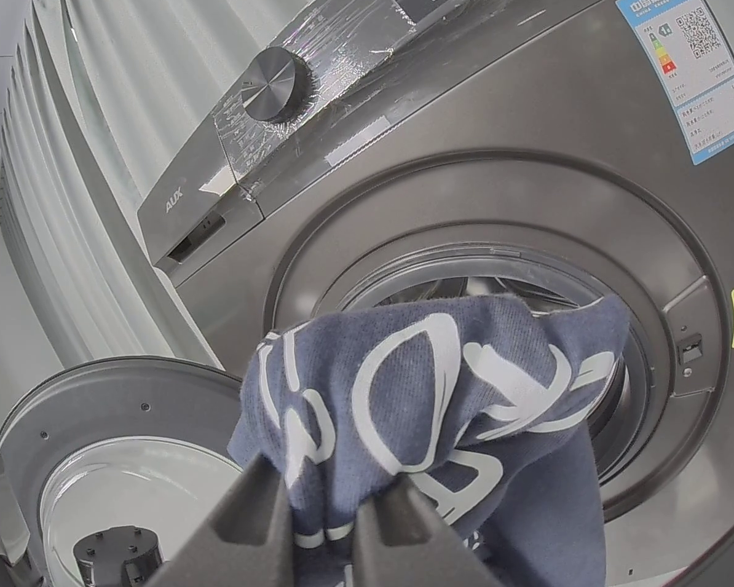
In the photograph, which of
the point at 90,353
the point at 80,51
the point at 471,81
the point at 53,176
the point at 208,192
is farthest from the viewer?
the point at 90,353

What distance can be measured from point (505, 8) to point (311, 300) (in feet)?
0.926

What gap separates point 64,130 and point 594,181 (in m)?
1.788

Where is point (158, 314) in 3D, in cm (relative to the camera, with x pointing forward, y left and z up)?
(115.1, 85.2, -10.5)

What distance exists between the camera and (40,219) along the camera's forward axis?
135.1 cm

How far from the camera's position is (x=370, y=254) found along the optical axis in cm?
26.6

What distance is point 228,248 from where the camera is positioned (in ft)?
1.006

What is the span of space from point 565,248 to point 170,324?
137.5 cm

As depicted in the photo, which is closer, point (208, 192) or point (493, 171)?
point (493, 171)

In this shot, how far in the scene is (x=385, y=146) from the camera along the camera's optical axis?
0.209m

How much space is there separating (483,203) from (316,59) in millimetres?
158

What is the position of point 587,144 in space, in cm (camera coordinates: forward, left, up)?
(16.7, -14.0, 8.7)

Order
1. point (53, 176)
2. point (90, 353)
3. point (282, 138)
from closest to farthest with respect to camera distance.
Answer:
point (282, 138)
point (53, 176)
point (90, 353)

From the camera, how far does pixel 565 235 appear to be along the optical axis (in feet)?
0.673

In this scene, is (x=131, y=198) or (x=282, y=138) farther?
(x=131, y=198)

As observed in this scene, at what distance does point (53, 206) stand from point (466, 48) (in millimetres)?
2067

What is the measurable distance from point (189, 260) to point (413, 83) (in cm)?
30.9

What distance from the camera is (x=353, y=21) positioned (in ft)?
0.566

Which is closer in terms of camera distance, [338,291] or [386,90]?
[386,90]

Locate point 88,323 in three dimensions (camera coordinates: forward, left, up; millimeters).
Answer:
(1505, 1666, -230)

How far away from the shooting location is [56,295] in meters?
1.656

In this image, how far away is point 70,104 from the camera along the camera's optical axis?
3.051ft

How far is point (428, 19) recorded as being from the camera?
0.154 m
